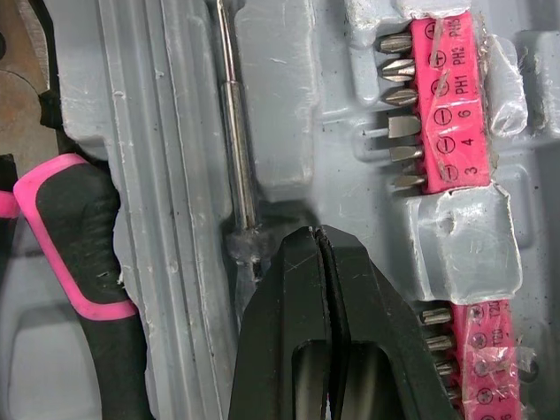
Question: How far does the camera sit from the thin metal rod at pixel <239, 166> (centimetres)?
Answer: I'd estimate 9.4 centimetres.

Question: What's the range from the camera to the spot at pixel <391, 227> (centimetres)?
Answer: Roughly 10.1 centimetres from the viewpoint.

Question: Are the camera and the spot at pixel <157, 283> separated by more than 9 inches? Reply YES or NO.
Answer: NO

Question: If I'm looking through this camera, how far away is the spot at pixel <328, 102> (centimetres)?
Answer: It's about 9.8 centimetres away.

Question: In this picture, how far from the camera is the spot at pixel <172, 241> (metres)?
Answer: I'd say 0.090 metres.

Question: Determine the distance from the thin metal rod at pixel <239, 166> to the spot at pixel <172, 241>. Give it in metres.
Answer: Approximately 0.027 metres.

